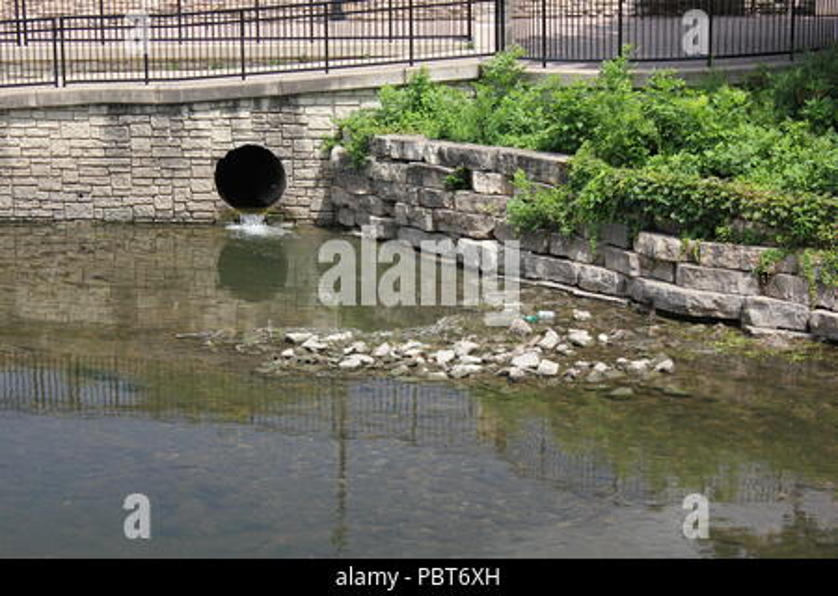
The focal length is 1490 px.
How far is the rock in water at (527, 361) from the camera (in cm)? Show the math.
Edge pixels: (511, 363), (540, 358)
Physical span ≈ 28.8 cm
Apparent span = √((540 − 511)² + (363 − 358)²) = 29 px
Depth = focal length × physical span ÷ apparent span = 1490 × 28.8 ÷ 29 = 1479.7 cm
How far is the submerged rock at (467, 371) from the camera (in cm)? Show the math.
Edge pixels: (449, 374), (481, 366)
Physical span ≈ 32.4 cm
Apparent span = √((481 − 449)² + (374 − 366)²) = 33 px
Depth = focal length × physical span ÷ apparent span = 1490 × 32.4 ÷ 33 = 1462.9 cm
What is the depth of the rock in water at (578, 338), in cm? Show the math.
Edge pixels: (567, 334), (593, 341)
Physical span ≈ 27.8 cm
Apparent span = √((593 − 567)² + (341 − 334)²) = 27 px
Depth = focal length × physical span ÷ apparent span = 1490 × 27.8 ÷ 27 = 1534.1 cm
